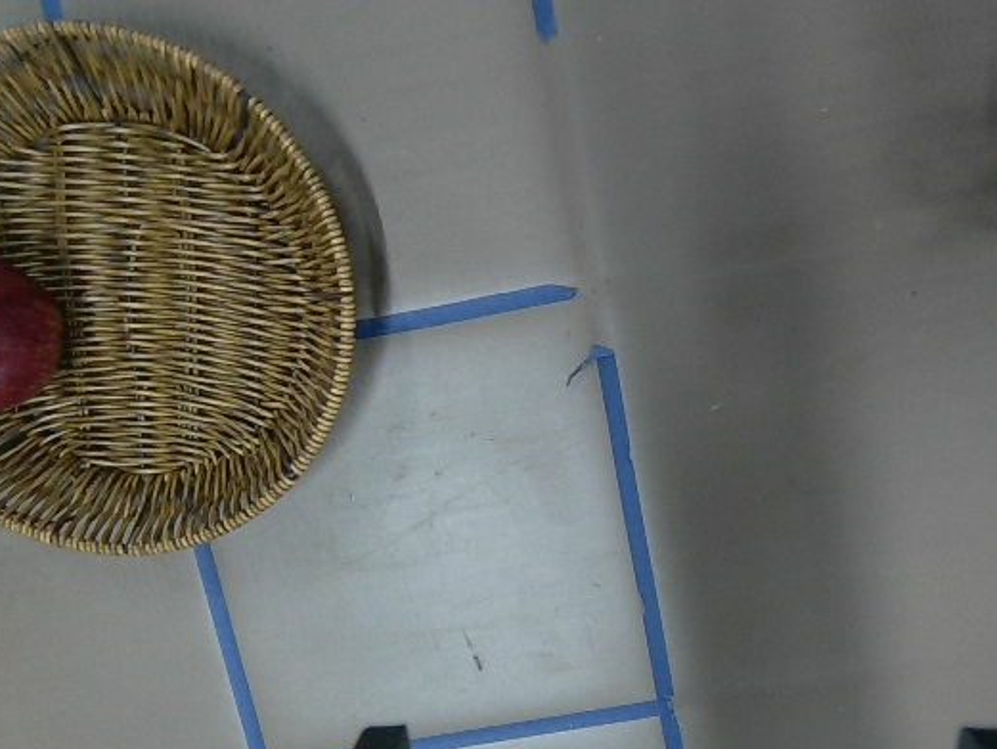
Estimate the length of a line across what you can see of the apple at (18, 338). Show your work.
Actual size ≈ 6.2 cm
Edges: (18, 271), (18, 403)
Size in the image = 403 - 271 = 132 px
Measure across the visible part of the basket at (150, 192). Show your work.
Actual size ≈ 24.1 cm
Edges: (164, 41), (164, 550)
Size in the image = 550 - 41 = 509 px
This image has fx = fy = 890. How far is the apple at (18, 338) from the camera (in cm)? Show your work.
Depth = focal length × actual size / size in the image = 890 × 6.2 / 132 = 41.8 cm
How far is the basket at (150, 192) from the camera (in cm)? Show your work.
Depth = focal length × actual size / size in the image = 890 × 24.1 / 509 = 42.1 cm
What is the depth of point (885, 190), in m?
0.442
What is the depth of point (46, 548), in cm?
48.4
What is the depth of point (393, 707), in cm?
50.1
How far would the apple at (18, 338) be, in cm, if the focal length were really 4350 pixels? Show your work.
Depth = focal length × actual size / size in the image = 4350 × 6.2 / 132 = 204.3 cm
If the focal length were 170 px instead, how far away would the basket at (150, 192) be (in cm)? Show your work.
Depth = focal length × actual size / size in the image = 170 × 24.1 / 509 = 8.0 cm
